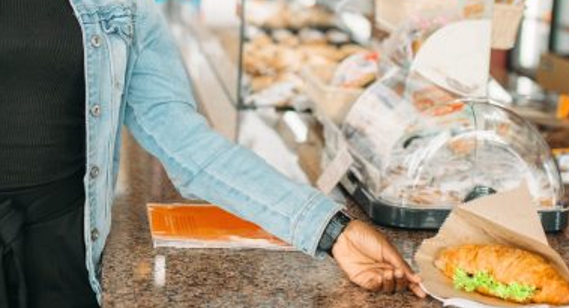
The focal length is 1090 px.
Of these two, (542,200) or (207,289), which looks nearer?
(207,289)

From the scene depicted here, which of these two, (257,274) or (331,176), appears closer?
(257,274)

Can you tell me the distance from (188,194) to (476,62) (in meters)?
0.68

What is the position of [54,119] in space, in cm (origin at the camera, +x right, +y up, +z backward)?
(-34, 5, -160)

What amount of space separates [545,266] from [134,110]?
68 cm

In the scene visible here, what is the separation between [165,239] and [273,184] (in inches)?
8.7

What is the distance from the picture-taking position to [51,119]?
5.23ft

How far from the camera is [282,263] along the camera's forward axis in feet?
5.72

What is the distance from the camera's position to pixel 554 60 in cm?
645

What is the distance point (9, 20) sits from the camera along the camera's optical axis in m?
1.54

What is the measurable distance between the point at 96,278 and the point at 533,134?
855 millimetres

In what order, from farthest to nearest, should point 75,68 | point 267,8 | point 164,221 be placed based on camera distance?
point 267,8, point 164,221, point 75,68

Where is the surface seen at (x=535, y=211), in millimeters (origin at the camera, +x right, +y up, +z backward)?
(366, -82, -1681)

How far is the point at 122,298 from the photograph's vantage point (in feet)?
5.12

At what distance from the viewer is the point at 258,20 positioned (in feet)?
10.4

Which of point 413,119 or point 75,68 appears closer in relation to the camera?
point 75,68

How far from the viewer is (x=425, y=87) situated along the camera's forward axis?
7.07 feet

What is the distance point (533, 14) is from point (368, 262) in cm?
689

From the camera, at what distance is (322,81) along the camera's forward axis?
2661mm

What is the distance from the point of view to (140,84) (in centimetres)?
180

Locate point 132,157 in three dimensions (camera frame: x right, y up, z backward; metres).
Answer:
(-0.35, -0.01, -2.49)

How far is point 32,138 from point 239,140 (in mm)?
1083

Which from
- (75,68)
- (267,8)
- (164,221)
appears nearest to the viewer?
(75,68)
